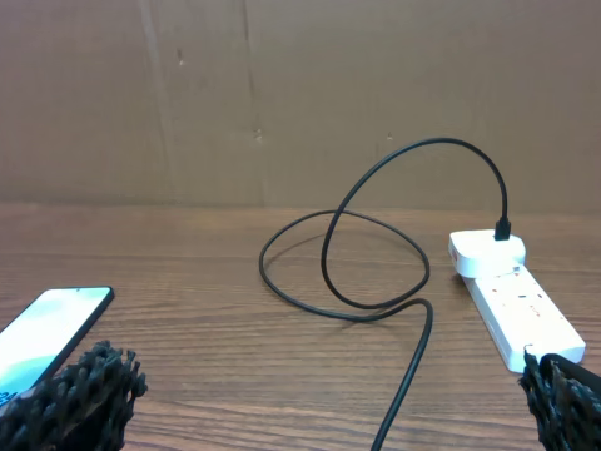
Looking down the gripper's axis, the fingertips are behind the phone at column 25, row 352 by 19.6 centimeters.
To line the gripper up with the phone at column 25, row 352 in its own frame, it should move 27.2 centimeters left and 17.5 centimeters down.
